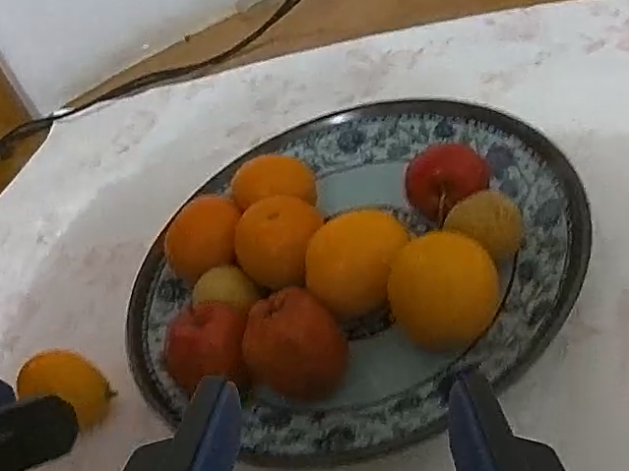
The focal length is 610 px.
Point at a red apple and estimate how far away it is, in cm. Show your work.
Position in the image: (447, 172)
Opposite edges: (411, 204), (476, 152)
Size in the image = √((476 - 411)² + (204 - 152)²) = 83 px
Real size ≈ 3.0 cm
Depth = focal length · real size / size in the image = 610 · 3.0 / 83 = 22.0 cm
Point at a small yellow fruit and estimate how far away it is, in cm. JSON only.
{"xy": [59, 372], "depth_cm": 20.4}
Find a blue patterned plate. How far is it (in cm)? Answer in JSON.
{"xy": [387, 402], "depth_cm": 17.9}
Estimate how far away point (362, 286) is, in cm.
18.9
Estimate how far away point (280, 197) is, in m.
0.220
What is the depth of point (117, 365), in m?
0.236
